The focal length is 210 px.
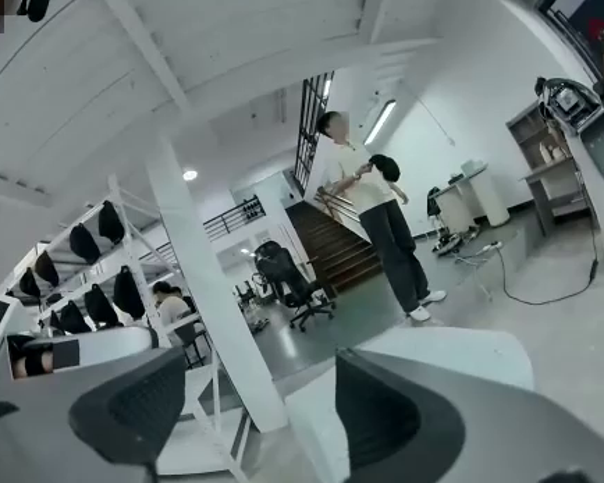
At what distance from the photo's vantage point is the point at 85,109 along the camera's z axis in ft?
3.27

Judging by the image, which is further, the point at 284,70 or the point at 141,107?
the point at 284,70

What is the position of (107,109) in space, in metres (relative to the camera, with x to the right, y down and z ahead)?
(-1.577, -1.179, 1.151)

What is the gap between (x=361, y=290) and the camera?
10.013 ft

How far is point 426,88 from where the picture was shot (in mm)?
2676

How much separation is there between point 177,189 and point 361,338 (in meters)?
1.89

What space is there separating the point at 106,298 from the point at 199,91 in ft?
6.20

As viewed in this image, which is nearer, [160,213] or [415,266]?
[160,213]

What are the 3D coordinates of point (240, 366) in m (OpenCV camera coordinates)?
(-0.400, 0.878, 1.287)

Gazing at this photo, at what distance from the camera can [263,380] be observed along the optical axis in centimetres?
131.5

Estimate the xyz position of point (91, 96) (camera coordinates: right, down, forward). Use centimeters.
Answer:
(-157.5, -119.9, 95.3)

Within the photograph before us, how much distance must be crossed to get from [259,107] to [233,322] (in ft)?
23.16

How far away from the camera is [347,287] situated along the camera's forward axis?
3482mm

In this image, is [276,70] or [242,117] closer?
[276,70]

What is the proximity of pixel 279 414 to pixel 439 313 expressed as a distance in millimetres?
1382

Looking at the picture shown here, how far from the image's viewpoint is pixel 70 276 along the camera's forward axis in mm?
1262

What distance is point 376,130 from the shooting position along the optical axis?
137.99 inches

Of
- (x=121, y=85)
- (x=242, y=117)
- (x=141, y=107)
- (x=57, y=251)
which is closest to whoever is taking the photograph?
(x=57, y=251)

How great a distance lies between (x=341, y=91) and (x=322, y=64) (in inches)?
41.61

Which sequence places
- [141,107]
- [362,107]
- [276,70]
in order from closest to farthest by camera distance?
[141,107], [276,70], [362,107]

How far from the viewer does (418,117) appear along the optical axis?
3.16 metres

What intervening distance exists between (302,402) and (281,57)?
254.0cm

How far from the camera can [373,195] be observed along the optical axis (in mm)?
1577
